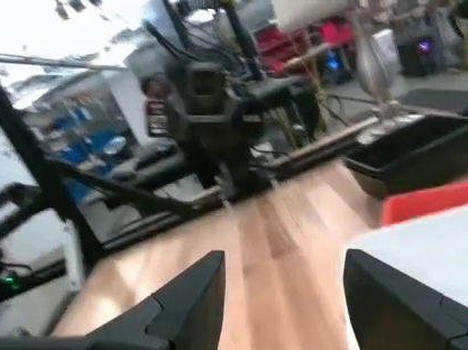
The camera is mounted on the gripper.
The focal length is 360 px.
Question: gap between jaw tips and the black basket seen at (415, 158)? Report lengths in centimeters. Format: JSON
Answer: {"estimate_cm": 41.3}

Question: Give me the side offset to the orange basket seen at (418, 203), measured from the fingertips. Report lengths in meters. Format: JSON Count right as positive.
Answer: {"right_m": 0.153}

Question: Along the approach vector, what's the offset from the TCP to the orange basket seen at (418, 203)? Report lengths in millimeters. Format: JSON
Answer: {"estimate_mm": 233}

